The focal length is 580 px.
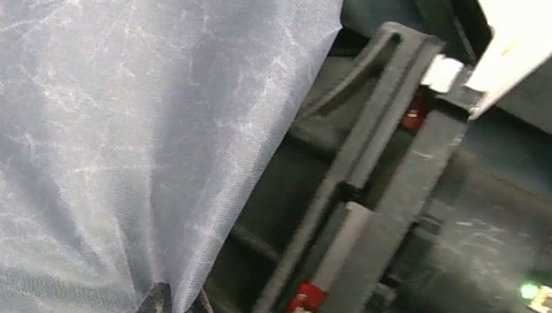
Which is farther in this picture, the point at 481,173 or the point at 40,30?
the point at 40,30

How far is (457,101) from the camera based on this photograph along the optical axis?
0.163 metres

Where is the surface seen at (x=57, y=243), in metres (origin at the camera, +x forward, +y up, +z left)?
(0.193, -0.030, 0.076)

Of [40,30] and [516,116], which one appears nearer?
[40,30]

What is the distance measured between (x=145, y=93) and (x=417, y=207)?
101 mm

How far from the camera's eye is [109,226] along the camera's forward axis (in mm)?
192

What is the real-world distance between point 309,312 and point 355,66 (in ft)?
0.238

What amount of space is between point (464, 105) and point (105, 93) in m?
0.120

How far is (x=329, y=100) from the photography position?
0.587 feet

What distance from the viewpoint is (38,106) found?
0.209 m

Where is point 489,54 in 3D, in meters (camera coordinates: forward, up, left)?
(0.176, 0.028, -0.059)

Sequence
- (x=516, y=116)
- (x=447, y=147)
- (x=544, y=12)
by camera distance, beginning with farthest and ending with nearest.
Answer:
(x=516, y=116), (x=544, y=12), (x=447, y=147)

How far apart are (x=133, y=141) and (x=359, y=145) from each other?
0.261 feet

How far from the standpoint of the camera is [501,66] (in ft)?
0.565

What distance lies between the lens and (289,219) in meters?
0.181

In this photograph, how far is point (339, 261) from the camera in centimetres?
16.4

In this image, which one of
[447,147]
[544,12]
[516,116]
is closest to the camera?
[447,147]

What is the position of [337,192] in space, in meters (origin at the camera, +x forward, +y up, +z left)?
(0.168, -0.011, -0.017)

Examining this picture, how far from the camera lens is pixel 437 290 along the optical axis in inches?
6.62

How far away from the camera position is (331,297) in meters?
0.164

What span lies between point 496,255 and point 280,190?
0.065m

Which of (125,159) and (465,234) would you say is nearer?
(465,234)

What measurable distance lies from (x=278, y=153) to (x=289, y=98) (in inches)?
1.09
